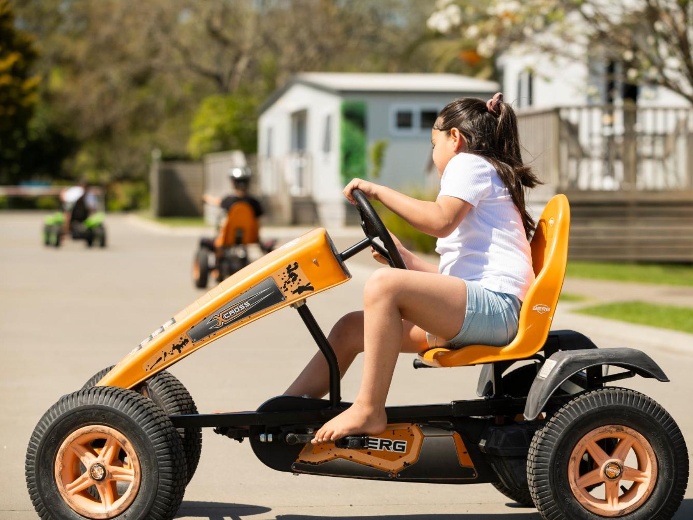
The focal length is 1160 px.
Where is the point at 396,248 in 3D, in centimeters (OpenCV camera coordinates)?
(20, -5, 463)

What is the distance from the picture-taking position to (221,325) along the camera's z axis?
454 cm

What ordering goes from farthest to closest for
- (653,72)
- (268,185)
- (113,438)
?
1. (268,185)
2. (653,72)
3. (113,438)

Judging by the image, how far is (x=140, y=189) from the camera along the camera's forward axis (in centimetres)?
5458

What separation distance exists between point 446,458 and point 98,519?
1385 millimetres

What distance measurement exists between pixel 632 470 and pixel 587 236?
14875 mm

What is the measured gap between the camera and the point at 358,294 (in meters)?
14.8

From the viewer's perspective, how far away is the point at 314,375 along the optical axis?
4790 millimetres

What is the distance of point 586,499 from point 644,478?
0.24m

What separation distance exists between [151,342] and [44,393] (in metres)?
3.57

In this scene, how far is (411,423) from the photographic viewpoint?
4639mm

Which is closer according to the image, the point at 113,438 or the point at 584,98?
the point at 113,438

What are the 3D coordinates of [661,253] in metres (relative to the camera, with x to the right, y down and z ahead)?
(5.28, -0.11, 19.32)

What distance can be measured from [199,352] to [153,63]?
39.4 meters

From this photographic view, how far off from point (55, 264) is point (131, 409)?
15.6 metres

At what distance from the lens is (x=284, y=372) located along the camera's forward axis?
28.8 ft

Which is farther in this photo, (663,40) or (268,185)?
(268,185)

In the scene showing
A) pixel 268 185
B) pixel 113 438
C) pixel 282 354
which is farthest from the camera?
pixel 268 185

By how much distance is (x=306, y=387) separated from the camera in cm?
477

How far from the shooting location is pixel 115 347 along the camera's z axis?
10025mm

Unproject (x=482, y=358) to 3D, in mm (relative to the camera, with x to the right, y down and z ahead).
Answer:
(543, 393, 4599)

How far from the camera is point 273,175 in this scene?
121 feet
